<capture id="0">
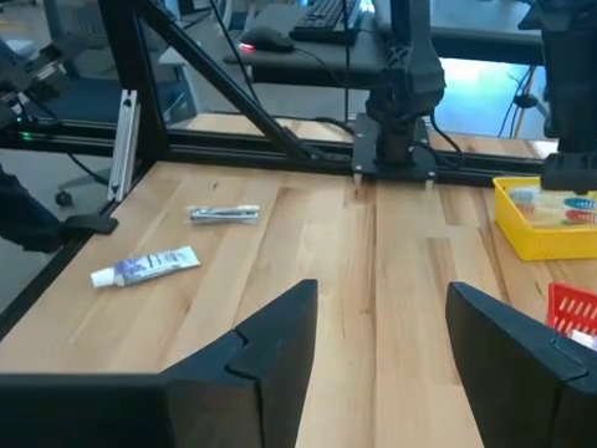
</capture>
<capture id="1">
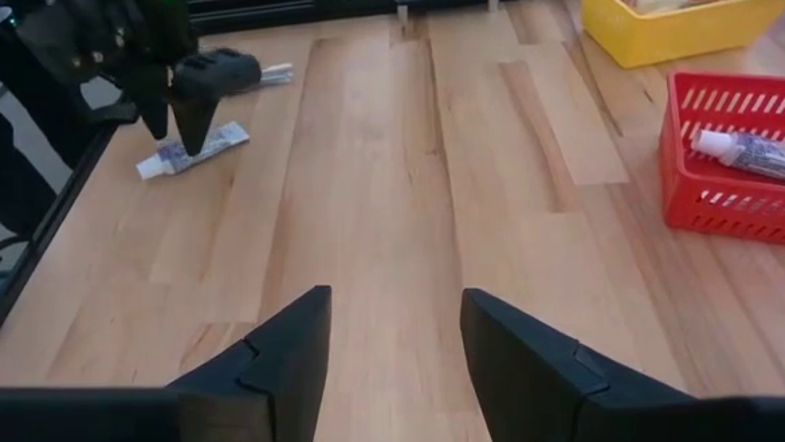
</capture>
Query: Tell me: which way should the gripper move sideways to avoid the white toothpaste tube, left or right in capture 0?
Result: right
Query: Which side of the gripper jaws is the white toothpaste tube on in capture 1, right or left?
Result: right
